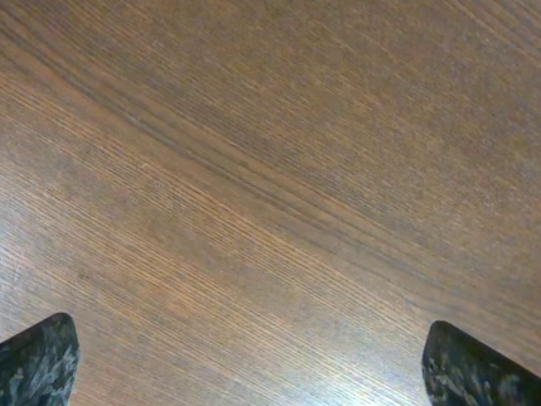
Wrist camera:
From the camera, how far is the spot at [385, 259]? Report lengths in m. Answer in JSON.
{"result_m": 0.267}
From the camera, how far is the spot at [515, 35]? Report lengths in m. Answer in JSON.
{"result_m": 0.260}
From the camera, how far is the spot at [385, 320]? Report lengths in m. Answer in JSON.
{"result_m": 0.271}
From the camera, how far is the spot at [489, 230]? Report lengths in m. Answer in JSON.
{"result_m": 0.271}
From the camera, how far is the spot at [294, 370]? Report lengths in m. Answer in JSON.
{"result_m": 0.270}
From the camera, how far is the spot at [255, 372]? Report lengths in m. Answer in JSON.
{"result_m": 0.269}
